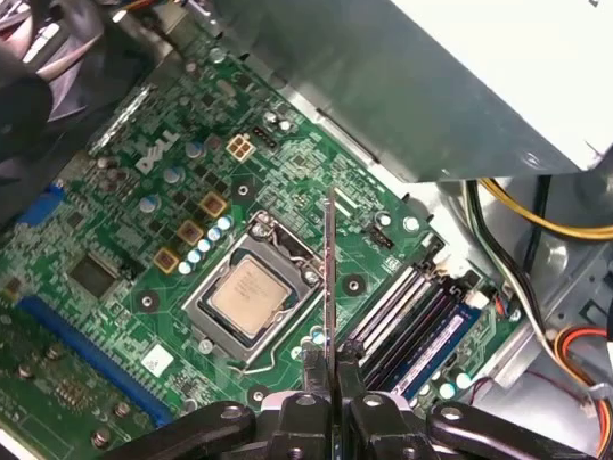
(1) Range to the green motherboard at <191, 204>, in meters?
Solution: 0.233
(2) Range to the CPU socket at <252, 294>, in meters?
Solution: 0.227
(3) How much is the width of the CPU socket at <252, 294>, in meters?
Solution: 0.047
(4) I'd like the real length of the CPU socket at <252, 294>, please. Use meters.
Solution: 0.067
